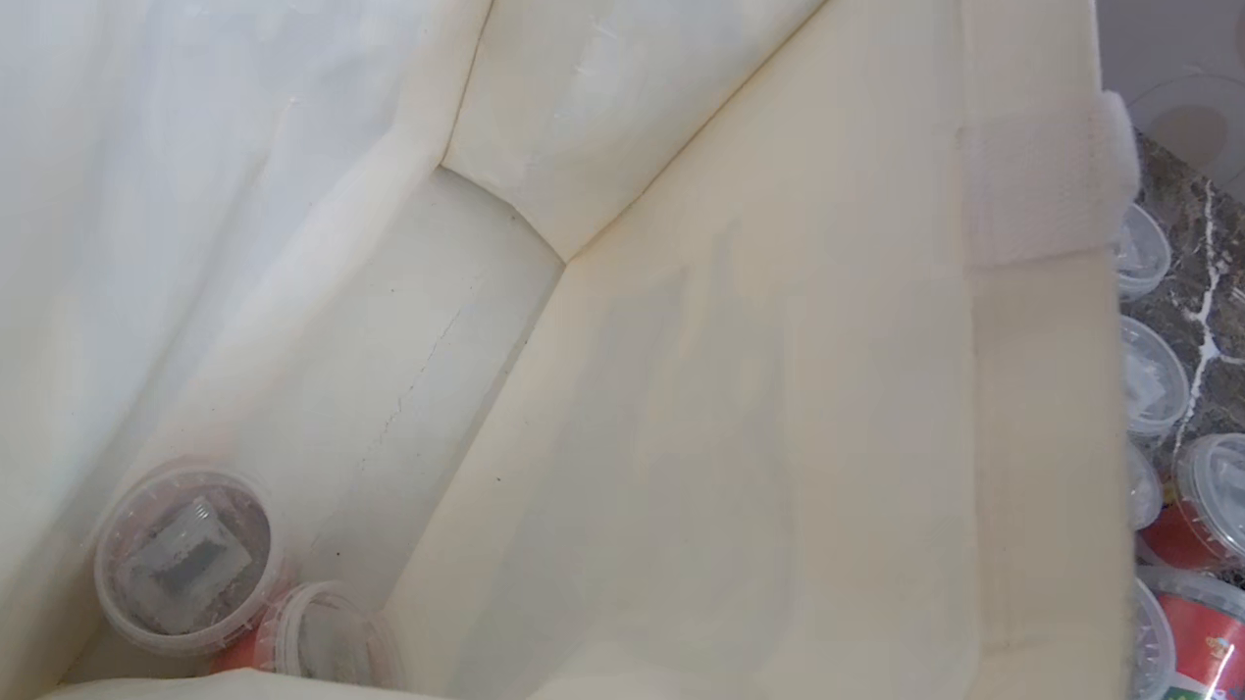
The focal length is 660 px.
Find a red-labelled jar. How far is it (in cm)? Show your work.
Pixel: (1237, 521)
Edges: (1230, 571), (1235, 434)
Size in pixels = sqrt((1235 - 1230)^2 + (571 - 434)^2) = 137 px
True size ≈ 7.2 cm
Depth = focal length * true size / size in pixels = 660 * 7.2 / 137 = 34.7 cm
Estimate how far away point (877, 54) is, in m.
0.183
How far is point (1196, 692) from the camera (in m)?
0.308
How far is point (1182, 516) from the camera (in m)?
0.345
